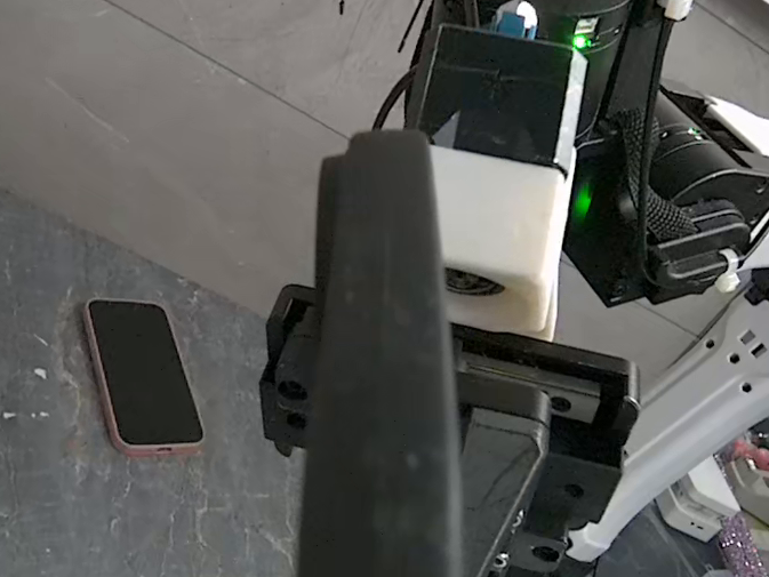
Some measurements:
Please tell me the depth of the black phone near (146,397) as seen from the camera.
About 62.2 cm
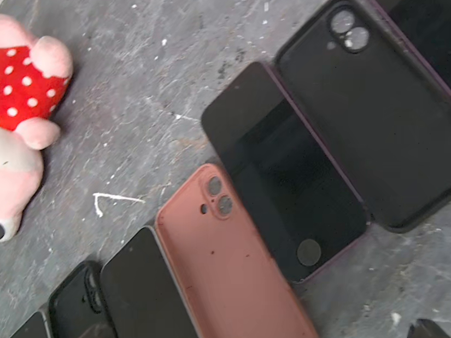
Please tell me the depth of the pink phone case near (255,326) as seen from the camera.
About 25.1 cm
